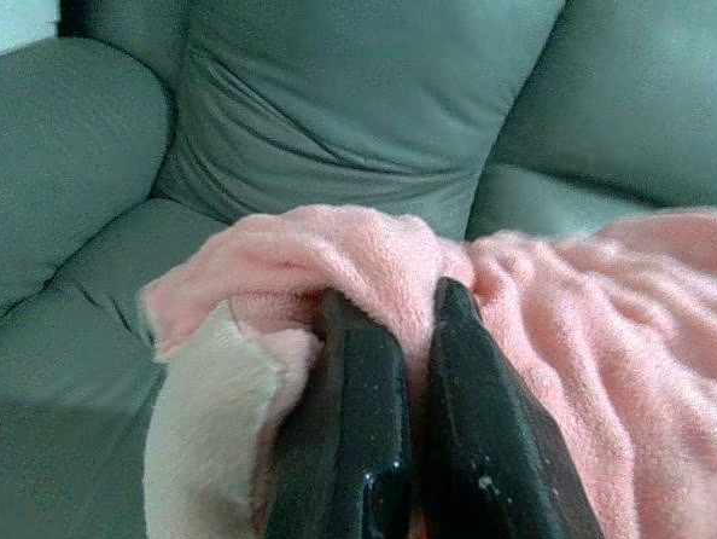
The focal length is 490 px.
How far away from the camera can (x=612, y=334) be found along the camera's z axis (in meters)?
0.11

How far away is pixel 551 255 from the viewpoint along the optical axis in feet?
0.46

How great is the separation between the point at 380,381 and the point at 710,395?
7.6cm

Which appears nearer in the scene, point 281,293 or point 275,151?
point 281,293

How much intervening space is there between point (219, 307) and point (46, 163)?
1.977 feet

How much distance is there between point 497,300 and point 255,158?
27.65 inches

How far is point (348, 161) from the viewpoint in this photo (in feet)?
2.57

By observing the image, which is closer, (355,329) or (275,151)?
(355,329)

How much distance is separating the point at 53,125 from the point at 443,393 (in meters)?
0.69

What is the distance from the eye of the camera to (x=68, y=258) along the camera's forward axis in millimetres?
620

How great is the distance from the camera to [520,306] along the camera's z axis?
11.8 centimetres

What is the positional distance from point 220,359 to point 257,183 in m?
0.73

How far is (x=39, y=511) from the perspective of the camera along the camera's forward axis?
41.1 cm

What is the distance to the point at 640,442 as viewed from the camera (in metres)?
0.09

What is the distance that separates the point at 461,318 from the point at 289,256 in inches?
1.40

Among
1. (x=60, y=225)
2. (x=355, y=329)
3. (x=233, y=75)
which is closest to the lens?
(x=355, y=329)

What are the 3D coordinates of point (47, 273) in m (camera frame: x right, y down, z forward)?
(-0.363, 0.005, 0.580)

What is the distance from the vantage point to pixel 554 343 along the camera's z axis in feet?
0.34

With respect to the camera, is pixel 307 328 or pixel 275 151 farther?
pixel 275 151

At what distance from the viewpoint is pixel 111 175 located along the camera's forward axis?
682 mm

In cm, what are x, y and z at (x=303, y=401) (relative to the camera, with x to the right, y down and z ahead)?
(-0.8, 1.9, 7.1)

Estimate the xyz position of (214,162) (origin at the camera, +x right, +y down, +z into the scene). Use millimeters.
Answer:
(-225, -167, 774)

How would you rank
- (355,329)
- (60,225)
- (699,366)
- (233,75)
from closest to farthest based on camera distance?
1. (355,329)
2. (699,366)
3. (60,225)
4. (233,75)
